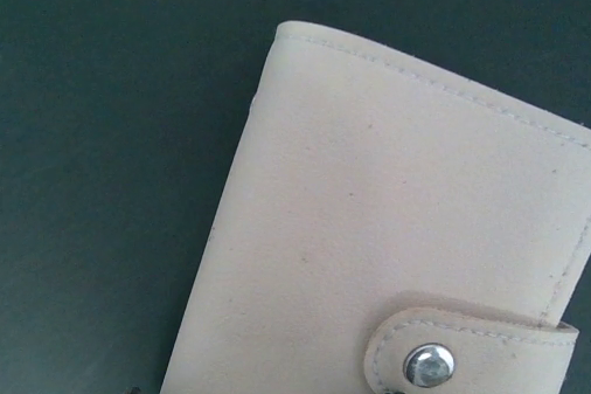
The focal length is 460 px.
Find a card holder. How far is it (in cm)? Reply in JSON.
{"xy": [381, 212], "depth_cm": 9.2}
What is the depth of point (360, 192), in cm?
9.2
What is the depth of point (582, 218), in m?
0.092
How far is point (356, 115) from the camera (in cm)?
9.1
